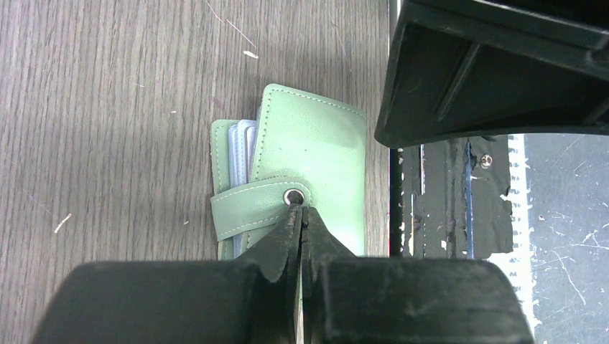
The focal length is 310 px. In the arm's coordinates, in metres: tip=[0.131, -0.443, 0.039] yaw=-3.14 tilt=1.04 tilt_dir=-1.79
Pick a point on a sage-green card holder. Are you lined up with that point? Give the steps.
Sage-green card holder: pixel (309, 172)
Where the gripper would land if lowered vertically: (282, 211)
Offset right in the picture ≈ 0.005 m
Offset up in the picture ≈ 0.019 m
Picture right, in the arm's axes = (cos(yaw), sin(yaw)) = (cos(-3.14), sin(-3.14)) = (-1.000, -0.002)
Picture up, in the arm's axes = (-sin(yaw), cos(yaw)) = (0.002, -1.000)
Move = offset right × picture right + offset up × picture up = 0.005 × (-1.000, -0.002) + 0.019 × (0.002, -1.000) = (-0.005, -0.019) m
New position = tip + move = (0.131, -0.443) + (-0.005, -0.019) = (0.126, -0.462) m
Length of the move = √((-0.005)² + (-0.019)²) = 0.01965 m
Lined up (within 0.02 m)? 0.01965 < 0.02, so yes
